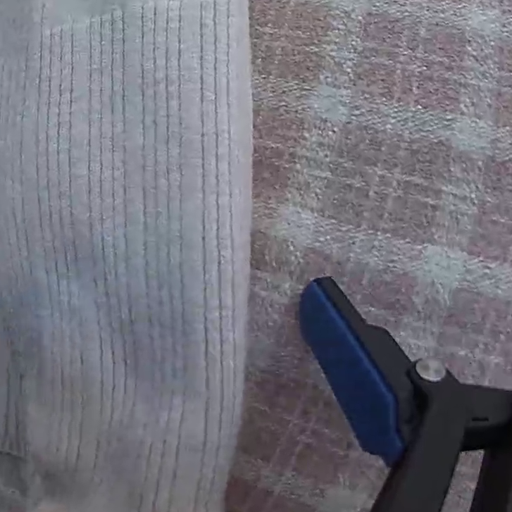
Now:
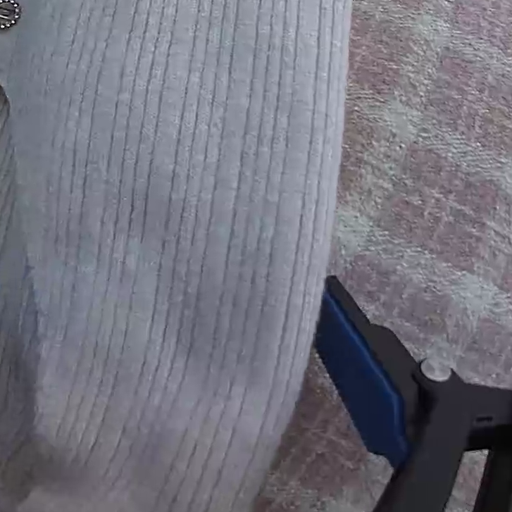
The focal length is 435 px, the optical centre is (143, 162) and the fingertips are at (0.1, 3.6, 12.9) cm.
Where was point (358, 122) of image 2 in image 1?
[287, 117]
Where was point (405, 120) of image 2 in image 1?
[334, 102]
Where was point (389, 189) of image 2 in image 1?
[328, 177]
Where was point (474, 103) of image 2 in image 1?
[408, 64]
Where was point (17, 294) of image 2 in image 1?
[10, 341]
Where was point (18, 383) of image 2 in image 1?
[22, 414]
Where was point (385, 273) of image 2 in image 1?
[339, 263]
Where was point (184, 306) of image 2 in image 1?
[123, 333]
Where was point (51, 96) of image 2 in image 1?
out of view
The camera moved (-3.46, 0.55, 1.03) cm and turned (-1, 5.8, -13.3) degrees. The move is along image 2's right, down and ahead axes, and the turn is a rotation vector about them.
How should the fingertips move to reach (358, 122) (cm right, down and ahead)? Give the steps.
Match in image 1: (287, 117)
Lens distortion: too large to triangulate
Estimated depth ≈ 12.7 cm
Right of the camera ≈ 6.9 cm
Down from the camera ≈ -1.3 cm
Offset = (right, down, depth) − fingertips = (6.9, -1.3, 12.7) − (0.1, 3.6, 12.9) = (6.8, -4.9, -0.2) cm
Between the fingers? no
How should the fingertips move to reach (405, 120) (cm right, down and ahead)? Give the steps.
Match in image 1: (334, 102)
Lens distortion: too large to triangulate
Estimated depth ≈ 12.2 cm
Right of the camera ≈ 8.5 cm
Down from the camera ≈ -1.4 cm
Offset = (right, down, depth) − fingertips = (8.5, -1.4, 12.2) − (0.1, 3.6, 12.9) = (8.4, -5.0, -0.7) cm
Between the fingers? no
